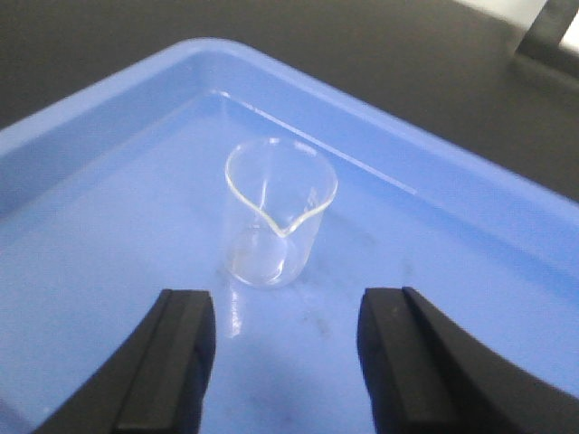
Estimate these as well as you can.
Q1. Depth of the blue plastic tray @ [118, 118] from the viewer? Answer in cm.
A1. It's about 25.9 cm away.

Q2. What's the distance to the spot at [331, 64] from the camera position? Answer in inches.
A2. It's 15.4 in away.

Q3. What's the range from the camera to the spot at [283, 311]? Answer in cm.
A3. Looks like 21.9 cm.

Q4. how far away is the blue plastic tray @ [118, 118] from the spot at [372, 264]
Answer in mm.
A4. Around 166 mm, point to point.

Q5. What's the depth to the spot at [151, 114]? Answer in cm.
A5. Depth: 28.1 cm.

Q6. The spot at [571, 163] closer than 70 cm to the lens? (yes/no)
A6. yes

